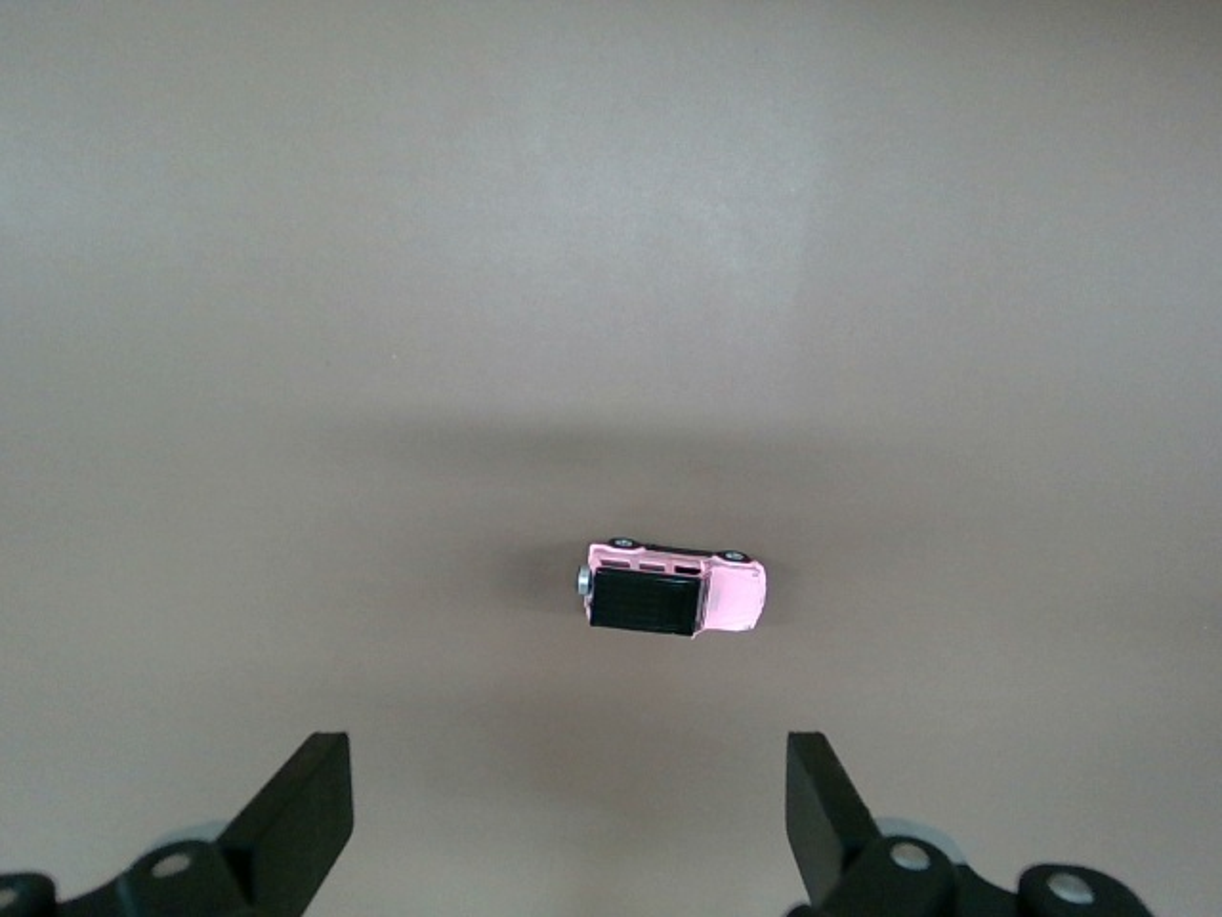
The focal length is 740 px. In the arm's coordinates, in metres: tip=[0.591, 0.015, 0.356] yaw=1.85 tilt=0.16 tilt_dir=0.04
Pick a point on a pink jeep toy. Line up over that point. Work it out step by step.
Pink jeep toy: at (638, 587)
Where the gripper would land: (620, 432)
Gap right in the image ≈ 0.012 m
Gap up in the image ≈ -0.094 m
Image right, in the arm's axes = (cos(yaw), sin(yaw)) = (cos(1.85), sin(1.85)) = (-0.276, 0.961)
Image up, in the arm's axes = (-sin(yaw), cos(yaw)) = (-0.961, -0.276)
Move = gap right × image right + gap up × image up = 0.012 × (-0.276, 0.961) + (-0.094) × (-0.961, -0.276) = (0.087, 0.037) m
Goal = tip + move = (0.591, 0.015) + (0.087, 0.037) = (0.678, 0.052) m
Length of the move = √(0.087² + 0.037²) = 0.095 m
Lined up to begin with (within 0.02 m)? 0.095 ≥ 0.02, so no
